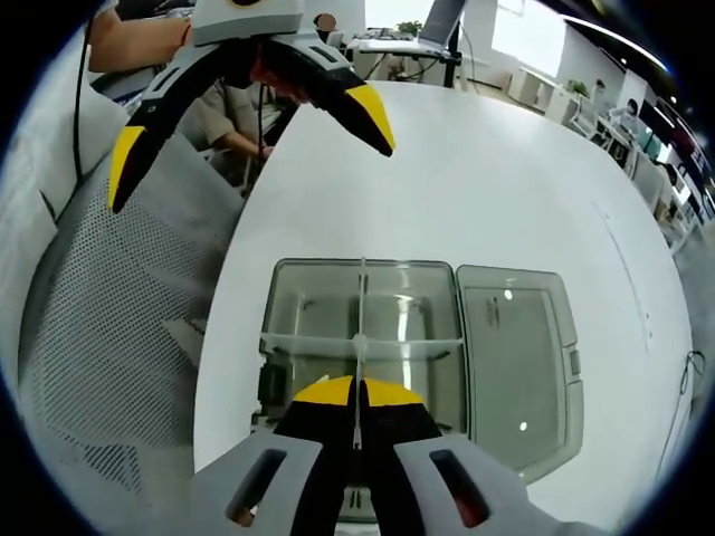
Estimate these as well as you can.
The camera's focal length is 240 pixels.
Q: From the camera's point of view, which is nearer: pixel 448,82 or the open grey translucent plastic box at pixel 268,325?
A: the open grey translucent plastic box at pixel 268,325
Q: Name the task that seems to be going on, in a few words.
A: Handling dividers in a plastic box
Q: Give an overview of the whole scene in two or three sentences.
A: A wide-angle view shows a white table in a bright office-like room, with an open translucent box on it and a yellow-tipped gripper at the box. Another gripper with similar fingers is at the upper left, near a person's arm. People, desks and some green plants are visible in the background.
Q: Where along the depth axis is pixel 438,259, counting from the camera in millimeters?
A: around 201 mm
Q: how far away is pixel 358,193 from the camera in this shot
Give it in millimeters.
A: around 245 mm
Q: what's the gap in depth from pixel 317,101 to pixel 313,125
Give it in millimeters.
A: around 215 mm
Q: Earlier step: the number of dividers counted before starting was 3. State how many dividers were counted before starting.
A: 3 dividers were counted before starting.
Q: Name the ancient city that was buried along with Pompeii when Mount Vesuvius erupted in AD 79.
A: Herculaneum
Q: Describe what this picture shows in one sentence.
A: A gripper with yellow-tipped black fingers reaches over an open, translucent grey plastic box with clear dividers on a white table.
